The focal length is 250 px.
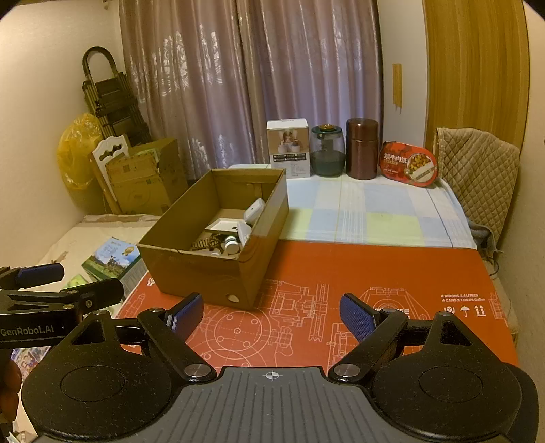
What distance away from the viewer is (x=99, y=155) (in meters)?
1.24

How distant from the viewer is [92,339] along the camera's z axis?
67 mm

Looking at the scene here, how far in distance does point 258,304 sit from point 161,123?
6.224 feet

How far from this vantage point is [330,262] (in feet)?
1.72

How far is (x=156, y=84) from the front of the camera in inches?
62.29

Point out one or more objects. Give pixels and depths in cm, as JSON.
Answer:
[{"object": "open cardboard box", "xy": [201, 273], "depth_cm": 41.1}, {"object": "red printed mat", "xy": [375, 273], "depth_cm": 48.3}, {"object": "white bottle", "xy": [232, 244], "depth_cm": 56.3}, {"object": "flat white box", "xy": [225, 226], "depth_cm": 65.8}]

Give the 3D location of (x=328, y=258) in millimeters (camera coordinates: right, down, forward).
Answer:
(121, 48, 537)

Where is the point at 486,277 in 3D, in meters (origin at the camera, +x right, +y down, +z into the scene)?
(0.473, 0.091, 0.408)

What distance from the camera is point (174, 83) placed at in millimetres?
1555

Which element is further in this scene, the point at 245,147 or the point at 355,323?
the point at 245,147

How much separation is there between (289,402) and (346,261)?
498 millimetres

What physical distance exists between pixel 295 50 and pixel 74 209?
1.82m

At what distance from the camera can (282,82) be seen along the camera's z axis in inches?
56.81

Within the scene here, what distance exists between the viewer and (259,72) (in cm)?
137.7

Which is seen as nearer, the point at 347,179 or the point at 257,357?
the point at 257,357

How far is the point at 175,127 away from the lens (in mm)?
1779

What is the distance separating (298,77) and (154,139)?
1286 mm

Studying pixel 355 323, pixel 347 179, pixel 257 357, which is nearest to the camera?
pixel 355 323
